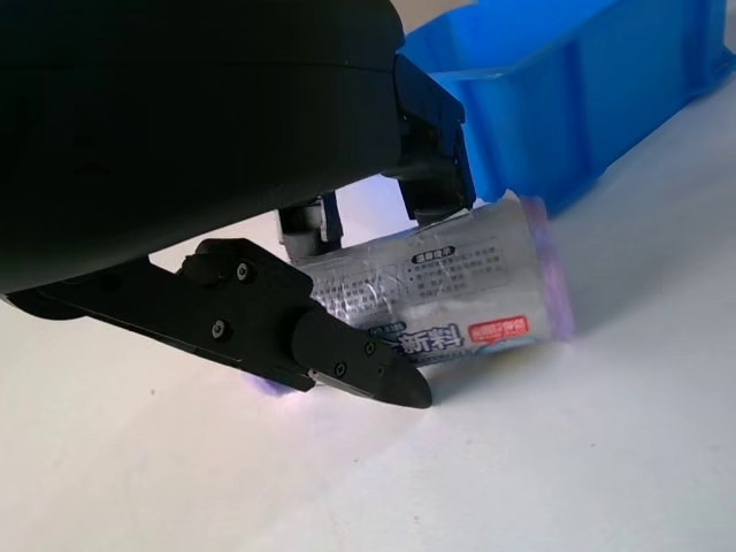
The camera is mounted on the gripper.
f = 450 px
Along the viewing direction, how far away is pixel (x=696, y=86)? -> Approx. 0.229 meters.
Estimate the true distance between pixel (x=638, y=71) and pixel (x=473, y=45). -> Approx. 0.204 meters.
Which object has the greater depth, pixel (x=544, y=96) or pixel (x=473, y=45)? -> Pixel (x=473, y=45).
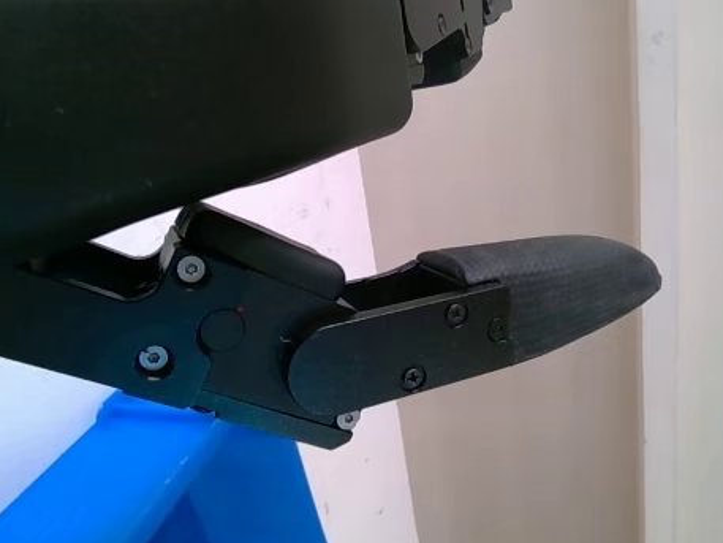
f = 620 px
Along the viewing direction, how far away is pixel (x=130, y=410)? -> Approx. 0.269 meters.
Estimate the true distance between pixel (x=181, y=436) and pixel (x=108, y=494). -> Approx. 0.034 meters.
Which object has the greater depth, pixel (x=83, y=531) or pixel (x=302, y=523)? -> Pixel (x=302, y=523).
